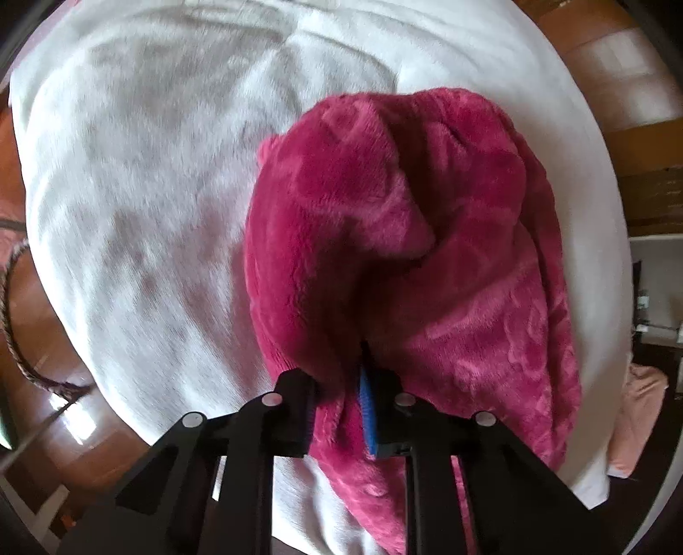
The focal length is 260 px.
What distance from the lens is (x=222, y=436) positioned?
0.222 feet

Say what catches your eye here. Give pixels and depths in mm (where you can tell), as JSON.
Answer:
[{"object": "braided cord", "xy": [16, 358]}, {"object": "white blanket", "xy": [149, 170], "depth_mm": 139}, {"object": "pink cloth", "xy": [636, 410]}, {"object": "wooden floor", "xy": [38, 333]}]

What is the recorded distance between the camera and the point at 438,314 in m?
0.118

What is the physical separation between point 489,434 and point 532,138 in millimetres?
315

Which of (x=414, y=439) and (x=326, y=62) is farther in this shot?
(x=326, y=62)

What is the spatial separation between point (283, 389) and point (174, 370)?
0.336ft

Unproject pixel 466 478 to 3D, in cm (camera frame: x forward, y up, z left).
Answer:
(5.3, -5.5, -3.6)

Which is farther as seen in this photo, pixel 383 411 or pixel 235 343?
pixel 235 343

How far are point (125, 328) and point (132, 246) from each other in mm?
54

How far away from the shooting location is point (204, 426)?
2.67 inches

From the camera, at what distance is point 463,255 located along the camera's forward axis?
113 mm

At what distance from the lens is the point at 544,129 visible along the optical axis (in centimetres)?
21.4

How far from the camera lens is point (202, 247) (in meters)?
0.153

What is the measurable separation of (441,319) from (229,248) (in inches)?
5.05

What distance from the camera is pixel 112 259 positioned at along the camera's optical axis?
0.130m

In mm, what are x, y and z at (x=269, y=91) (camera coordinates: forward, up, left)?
(168, 156, 57)

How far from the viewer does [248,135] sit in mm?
164

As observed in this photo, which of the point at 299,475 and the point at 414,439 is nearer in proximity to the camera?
the point at 414,439
